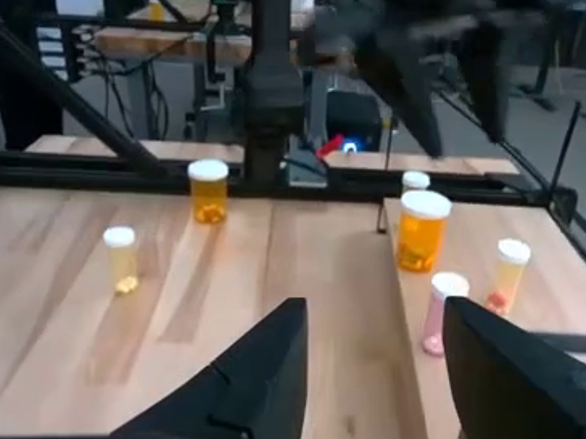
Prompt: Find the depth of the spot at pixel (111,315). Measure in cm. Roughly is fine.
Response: Roughly 48 cm.

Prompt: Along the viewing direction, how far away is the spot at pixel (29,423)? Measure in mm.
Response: Estimated at 378 mm.

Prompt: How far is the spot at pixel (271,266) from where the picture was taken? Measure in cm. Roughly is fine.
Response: It's 56 cm away.

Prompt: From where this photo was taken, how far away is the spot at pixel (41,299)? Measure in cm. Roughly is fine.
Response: I'd estimate 50 cm.

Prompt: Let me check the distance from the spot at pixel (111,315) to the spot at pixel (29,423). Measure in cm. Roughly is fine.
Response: Best guess: 12 cm.

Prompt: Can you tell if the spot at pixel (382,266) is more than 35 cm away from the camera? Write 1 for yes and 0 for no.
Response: 1

